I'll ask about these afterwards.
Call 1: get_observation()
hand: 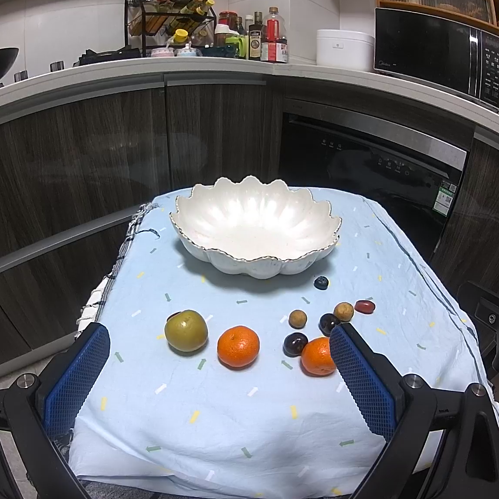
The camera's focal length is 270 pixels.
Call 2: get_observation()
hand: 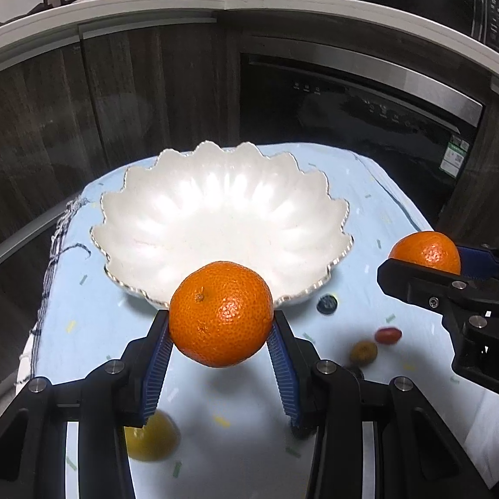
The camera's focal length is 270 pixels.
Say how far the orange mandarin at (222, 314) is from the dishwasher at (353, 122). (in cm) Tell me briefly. Roughly 58.6 cm in a straight line.
